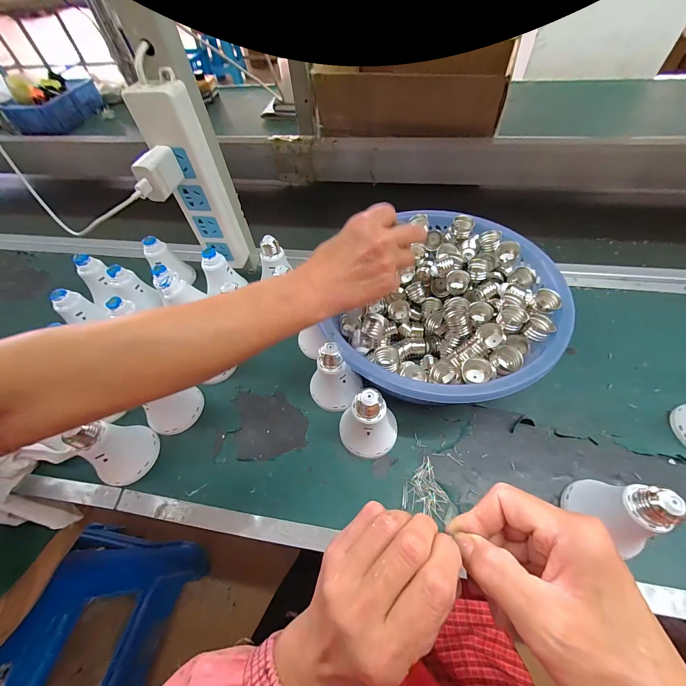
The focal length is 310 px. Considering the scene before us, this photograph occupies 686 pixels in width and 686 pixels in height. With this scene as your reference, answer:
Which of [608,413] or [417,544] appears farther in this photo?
[608,413]

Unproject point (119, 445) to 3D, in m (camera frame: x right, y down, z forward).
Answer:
(-0.230, 0.105, 0.319)

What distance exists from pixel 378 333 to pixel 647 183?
67.8cm

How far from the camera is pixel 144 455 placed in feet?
1.12

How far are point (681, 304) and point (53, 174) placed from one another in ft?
3.75

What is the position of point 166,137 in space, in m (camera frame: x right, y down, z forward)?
(-0.195, -0.226, 0.341)

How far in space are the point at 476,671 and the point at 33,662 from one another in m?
0.67

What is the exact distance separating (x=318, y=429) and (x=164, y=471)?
178 mm

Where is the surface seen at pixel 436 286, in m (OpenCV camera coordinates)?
(0.128, -0.078, 0.425)

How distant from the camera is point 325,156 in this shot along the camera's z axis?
0.63m

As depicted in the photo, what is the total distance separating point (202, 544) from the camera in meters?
0.90

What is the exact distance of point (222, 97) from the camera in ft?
3.47

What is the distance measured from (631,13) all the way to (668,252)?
1983 millimetres

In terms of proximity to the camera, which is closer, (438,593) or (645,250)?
(438,593)

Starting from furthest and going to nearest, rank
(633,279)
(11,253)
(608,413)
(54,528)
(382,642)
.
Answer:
(11,253) > (633,279) > (54,528) > (608,413) > (382,642)

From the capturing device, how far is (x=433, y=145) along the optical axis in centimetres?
60.9

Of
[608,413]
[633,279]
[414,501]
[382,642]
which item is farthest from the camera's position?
[633,279]

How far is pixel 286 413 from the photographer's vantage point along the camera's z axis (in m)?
0.38

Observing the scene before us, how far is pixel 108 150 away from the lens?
2.412 feet

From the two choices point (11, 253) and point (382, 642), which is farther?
point (11, 253)

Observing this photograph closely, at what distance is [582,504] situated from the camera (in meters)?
0.29

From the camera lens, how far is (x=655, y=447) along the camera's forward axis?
1.091 feet

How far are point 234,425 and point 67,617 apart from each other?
0.54m
